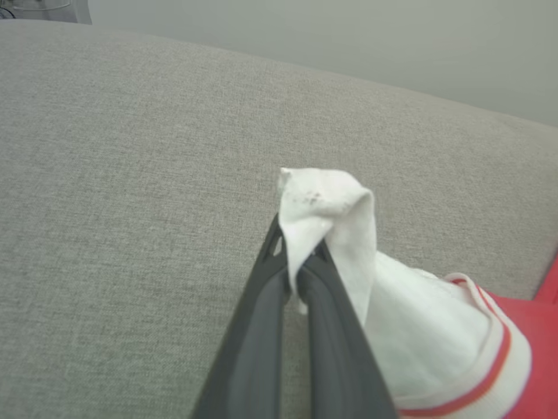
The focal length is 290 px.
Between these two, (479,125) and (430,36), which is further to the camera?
(430,36)

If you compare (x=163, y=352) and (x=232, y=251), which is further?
(x=232, y=251)

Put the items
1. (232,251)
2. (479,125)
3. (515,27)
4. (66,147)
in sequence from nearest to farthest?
(232,251)
(66,147)
(479,125)
(515,27)

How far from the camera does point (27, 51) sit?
24.5 cm

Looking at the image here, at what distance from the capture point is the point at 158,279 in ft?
0.47

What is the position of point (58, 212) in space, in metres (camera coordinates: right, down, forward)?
(-0.119, 0.002, 0.152)

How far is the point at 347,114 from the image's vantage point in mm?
268

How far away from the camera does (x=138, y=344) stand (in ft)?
0.41

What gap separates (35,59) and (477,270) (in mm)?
389

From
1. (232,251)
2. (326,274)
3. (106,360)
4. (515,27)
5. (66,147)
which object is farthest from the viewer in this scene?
(515,27)

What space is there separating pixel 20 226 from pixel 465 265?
0.850ft

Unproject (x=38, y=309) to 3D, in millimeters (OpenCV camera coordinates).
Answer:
(-107, 44, 124)

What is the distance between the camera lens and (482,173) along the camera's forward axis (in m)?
0.25

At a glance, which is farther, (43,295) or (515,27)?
(515,27)

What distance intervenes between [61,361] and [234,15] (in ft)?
1.87

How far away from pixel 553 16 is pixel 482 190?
51.7cm

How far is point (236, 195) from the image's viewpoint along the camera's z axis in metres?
0.18

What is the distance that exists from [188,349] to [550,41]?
77.2 cm

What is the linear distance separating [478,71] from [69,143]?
0.70 metres

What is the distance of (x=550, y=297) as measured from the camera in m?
0.18

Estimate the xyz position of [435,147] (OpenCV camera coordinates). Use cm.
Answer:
(14.8, -5.9, 26.3)

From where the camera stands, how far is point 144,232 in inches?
6.06

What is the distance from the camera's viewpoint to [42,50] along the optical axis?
250mm
